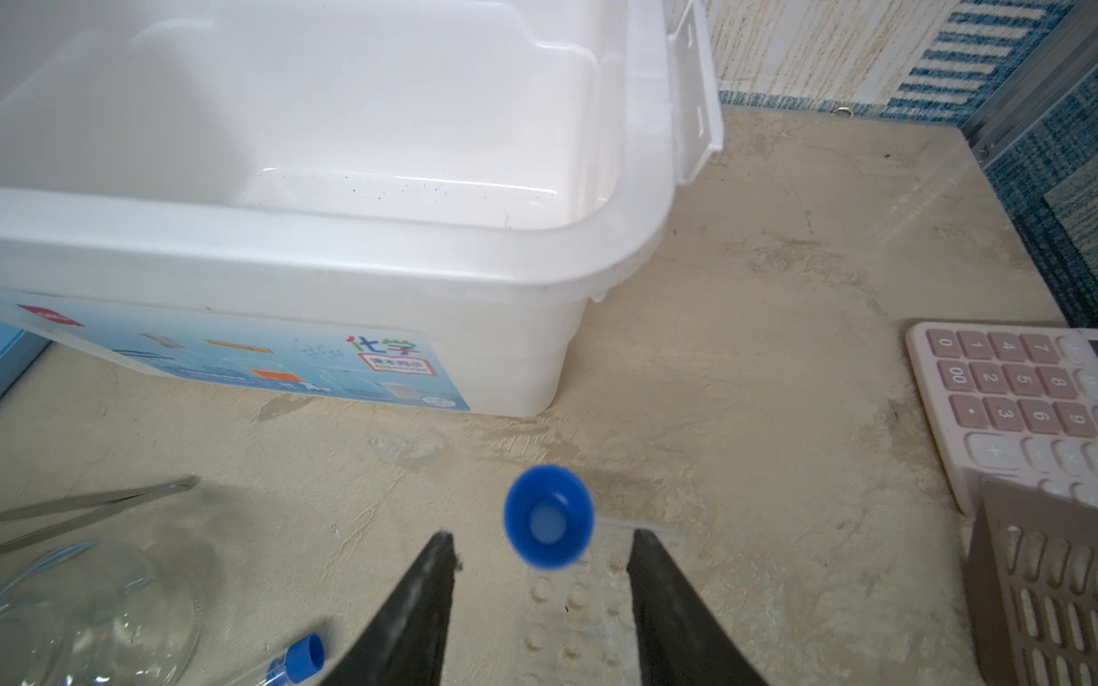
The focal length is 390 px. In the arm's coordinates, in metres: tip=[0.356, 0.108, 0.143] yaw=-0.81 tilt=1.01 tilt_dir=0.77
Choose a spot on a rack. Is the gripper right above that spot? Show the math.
Rack: pixel (571, 618)
Spot straight below the gripper: (541, 573)
Offset right in the picture ≈ 0.015 m
Offset up in the picture ≈ -0.018 m
Picture right, in the arm's axes = (cos(yaw), sin(yaw)) = (cos(-0.81), sin(-0.81)) = (0.689, -0.724)
Picture up, in the arm's axes = (-sin(yaw), cos(yaw)) = (0.724, 0.689)
Move = offset right * picture right + offset up * picture up = 0.015 * (0.689, -0.724) + (-0.018) * (0.724, 0.689) = (-0.003, -0.023) m
Target = tip + move = (0.356, 0.108) + (-0.003, -0.023) = (0.353, 0.085) m
Distance to move = sqrt((-0.003)^2 + (-0.023)^2) = 0.023 m
Lined up (within 0.02 m)? 0.023 >= 0.02, so no
